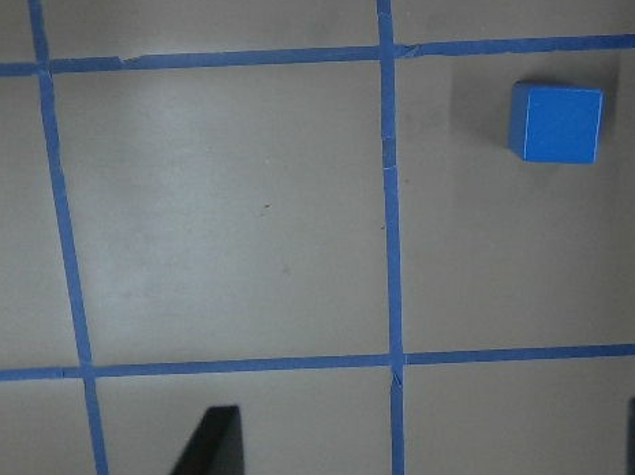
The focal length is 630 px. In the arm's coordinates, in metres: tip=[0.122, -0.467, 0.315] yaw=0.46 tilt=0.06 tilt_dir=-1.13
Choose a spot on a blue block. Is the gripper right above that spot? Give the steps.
Blue block: pixel (555, 119)
Going straight down, the gripper lands at: (401, 200)
Offset right in the image: about 0.100 m
Offset up in the image: about 0.061 m
Image right, in the arm's axes = (cos(yaw), sin(yaw)) = (cos(0.46), sin(0.46)) = (0.896, 0.444)
Image up, in the arm's axes = (-sin(yaw), cos(yaw)) = (-0.444, 0.896)
Move = offset right * image right + offset up * image up = 0.100 * (0.896, 0.444) + 0.061 * (-0.444, 0.896) = (0.063, 0.099) m
Goal = tip + move = (0.122, -0.467) + (0.063, 0.099) = (0.185, -0.368) m
Length of the move = sqrt(0.063^2 + 0.099^2) = 0.117 m
Lined up (within 0.02 m)? 0.117 >= 0.02, so no
